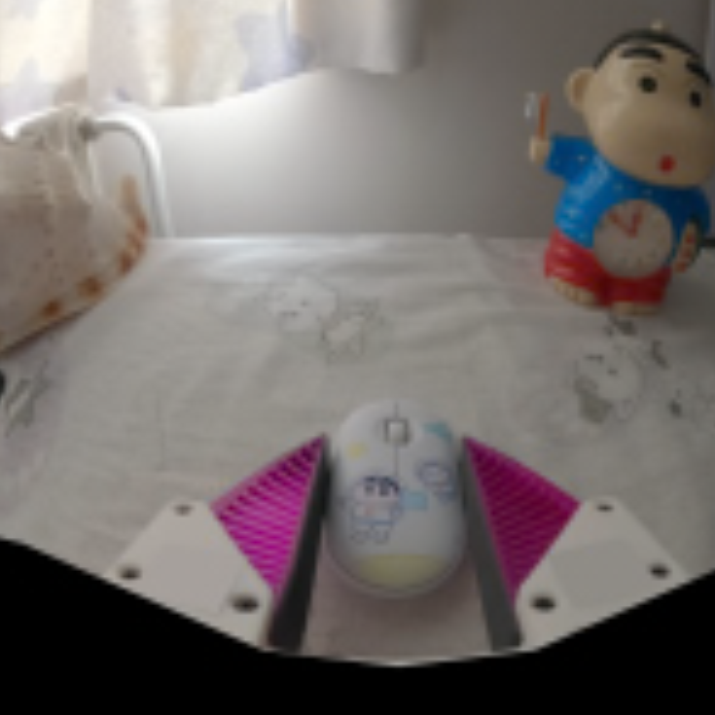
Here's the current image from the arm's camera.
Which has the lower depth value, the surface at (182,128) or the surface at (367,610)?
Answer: The surface at (367,610).
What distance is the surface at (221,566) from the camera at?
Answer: 8.4 cm.
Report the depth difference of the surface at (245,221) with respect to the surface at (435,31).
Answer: 20.5 cm.
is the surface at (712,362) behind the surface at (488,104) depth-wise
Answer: No.
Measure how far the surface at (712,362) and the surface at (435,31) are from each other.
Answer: 49.9 cm.
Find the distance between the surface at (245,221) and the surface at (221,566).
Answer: 61.6 cm.
